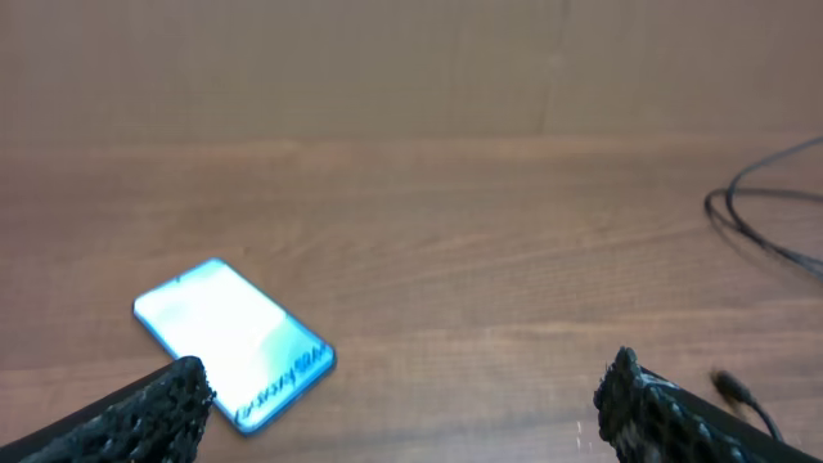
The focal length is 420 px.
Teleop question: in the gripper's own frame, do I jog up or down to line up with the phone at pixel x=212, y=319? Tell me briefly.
Shift down.
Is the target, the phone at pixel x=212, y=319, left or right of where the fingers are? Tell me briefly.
Should be left.
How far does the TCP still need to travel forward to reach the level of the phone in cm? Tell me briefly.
17.3 centimeters ahead.
